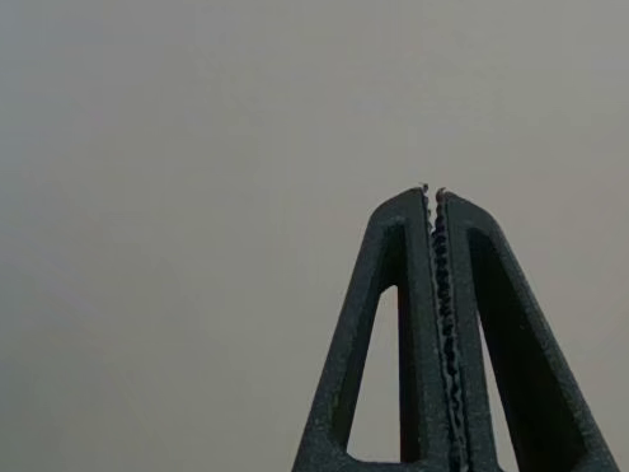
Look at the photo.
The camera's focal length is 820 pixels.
What is the true 3D distance from the surface at (x=602, y=190) to the surface at (x=52, y=90) in centimetres? Answer: 28.3
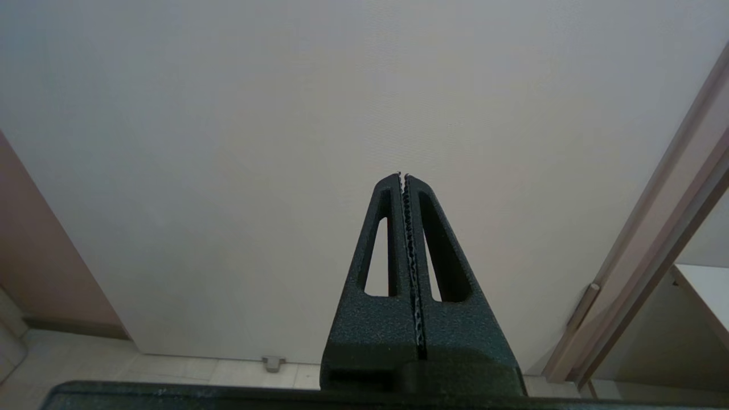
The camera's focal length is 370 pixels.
What is the true 3D distance from the surface at (x=511, y=42) to the surface at (x=188, y=69) in centimetres? Answer: 30.8
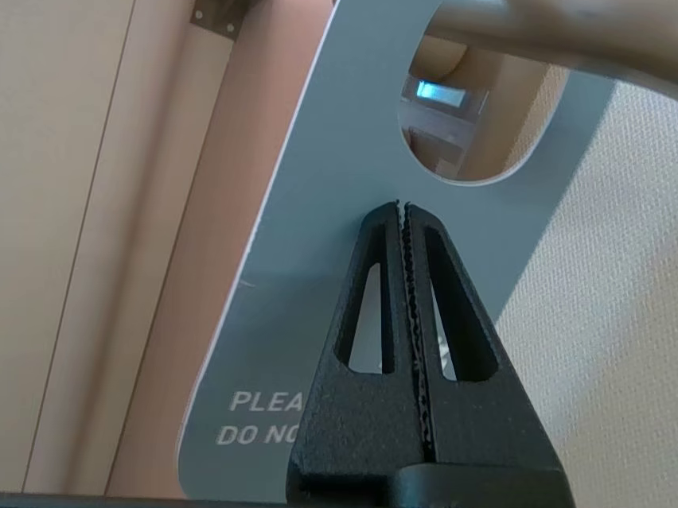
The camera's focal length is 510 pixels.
What is the true 3D distance from the surface at (x=123, y=56) to the surface at (x=564, y=296) in centimetres? Answer: 41.1
